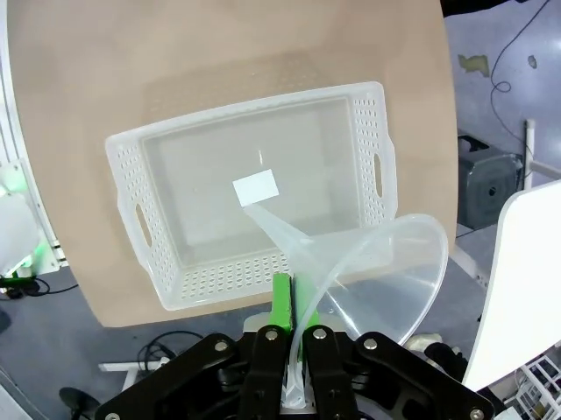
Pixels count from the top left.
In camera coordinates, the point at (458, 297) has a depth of 166.2 centimeters.
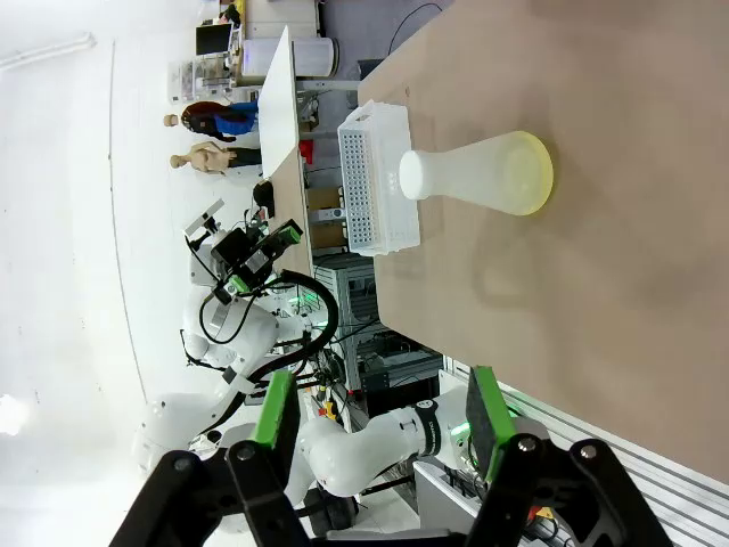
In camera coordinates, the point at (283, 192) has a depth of 202.1 centimeters.
